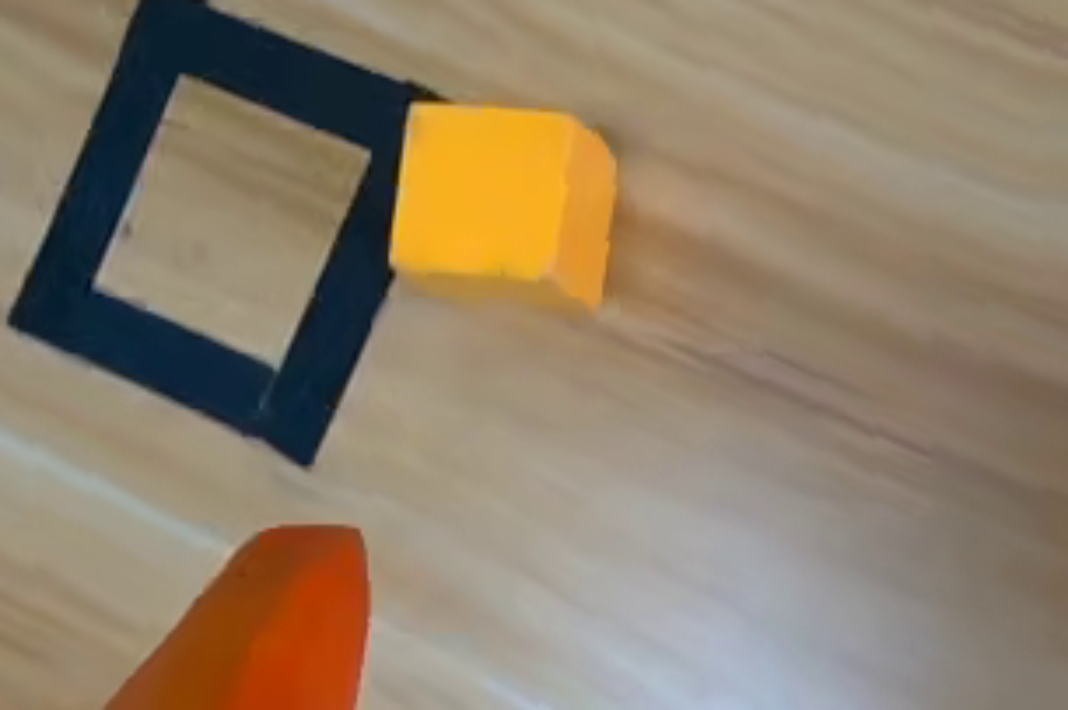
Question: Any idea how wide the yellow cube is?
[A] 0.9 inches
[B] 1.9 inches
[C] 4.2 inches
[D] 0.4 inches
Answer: B

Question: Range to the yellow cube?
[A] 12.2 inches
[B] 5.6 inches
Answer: A

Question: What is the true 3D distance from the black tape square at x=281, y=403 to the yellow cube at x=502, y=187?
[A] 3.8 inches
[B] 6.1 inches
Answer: A

